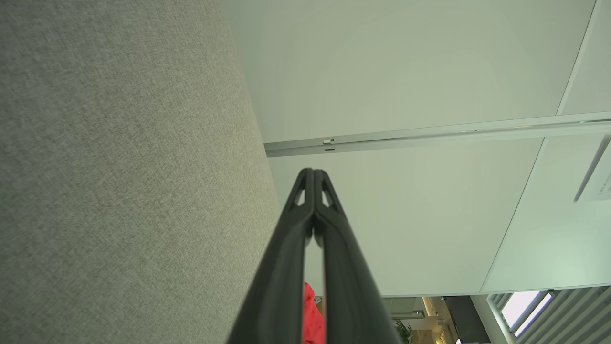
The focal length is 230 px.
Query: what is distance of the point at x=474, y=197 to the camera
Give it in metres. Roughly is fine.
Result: Somewhere near 0.83m.
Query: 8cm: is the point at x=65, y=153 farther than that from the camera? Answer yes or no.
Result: Yes.
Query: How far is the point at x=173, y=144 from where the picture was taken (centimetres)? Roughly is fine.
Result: I'd say 20cm.
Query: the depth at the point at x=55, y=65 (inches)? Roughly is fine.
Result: Estimated at 5in.
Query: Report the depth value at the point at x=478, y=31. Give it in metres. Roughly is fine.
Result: It's roughly 0.58m from the lens.
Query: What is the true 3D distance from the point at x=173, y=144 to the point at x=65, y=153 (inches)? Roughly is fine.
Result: Approximately 3in.
